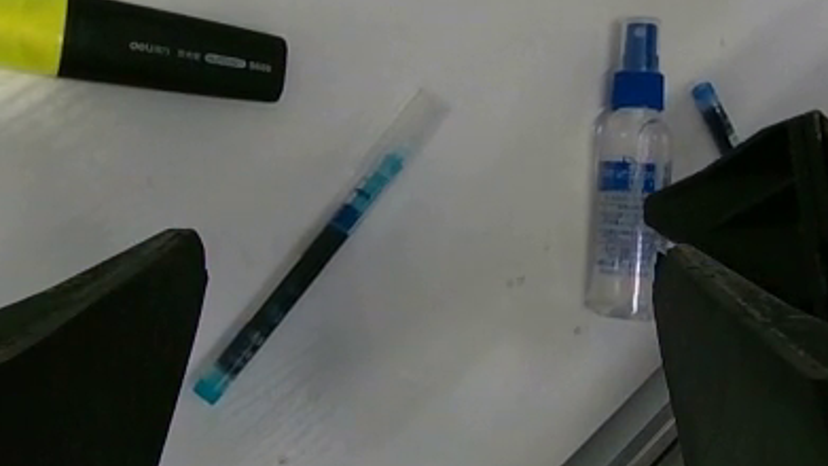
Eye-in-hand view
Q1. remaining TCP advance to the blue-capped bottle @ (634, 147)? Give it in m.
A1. Moving straight along its axis, the tool tip reaches the level of the blue-capped bottle @ (634, 147) after 0.155 m.

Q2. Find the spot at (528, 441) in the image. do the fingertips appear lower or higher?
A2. In the image, the fingertips appear higher than the spot at (528, 441).

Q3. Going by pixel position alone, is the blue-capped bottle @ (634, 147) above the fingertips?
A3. Yes.

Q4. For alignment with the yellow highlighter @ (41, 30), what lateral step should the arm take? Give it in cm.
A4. For the fingers to line up with the yellow highlighter @ (41, 30), the hand should shift 12.1 cm to the left.

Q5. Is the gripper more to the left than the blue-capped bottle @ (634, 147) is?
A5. Yes

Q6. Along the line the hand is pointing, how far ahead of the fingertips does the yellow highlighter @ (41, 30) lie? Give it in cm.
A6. Counting only the direction the gripper points, the yellow highlighter @ (41, 30) is ahead of the jaw tips by 10.8 cm.

